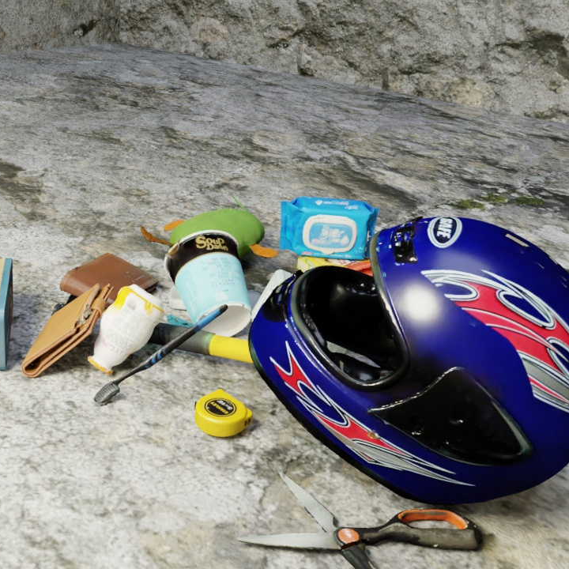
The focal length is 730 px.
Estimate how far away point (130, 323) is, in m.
0.850
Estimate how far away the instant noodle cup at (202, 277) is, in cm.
98.7
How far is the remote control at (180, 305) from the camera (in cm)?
106.4
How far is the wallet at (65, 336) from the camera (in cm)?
90.5
